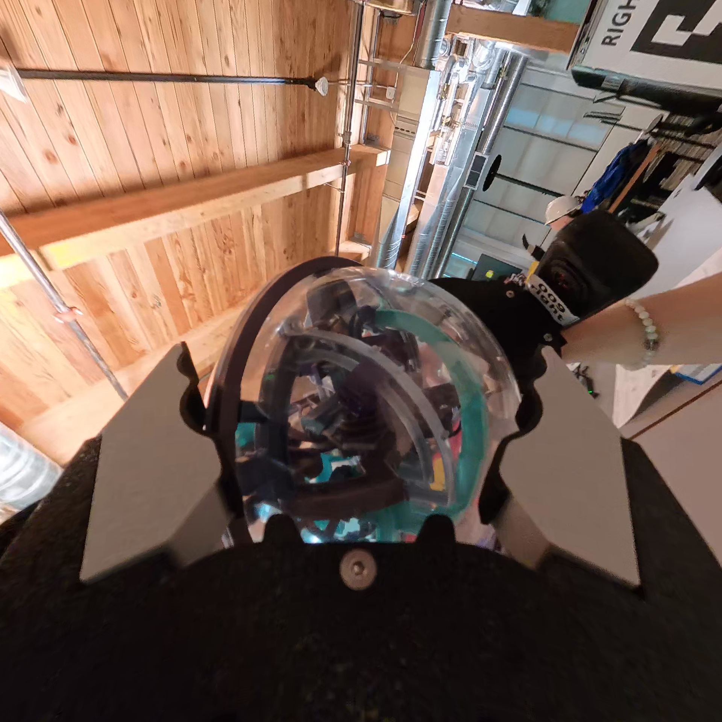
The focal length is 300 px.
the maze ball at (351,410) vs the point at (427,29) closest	the maze ball at (351,410)
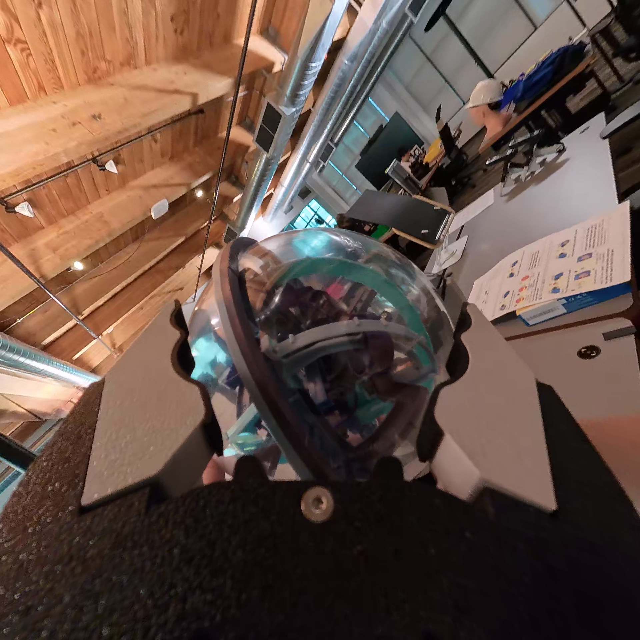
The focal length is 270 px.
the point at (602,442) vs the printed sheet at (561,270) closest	the point at (602,442)
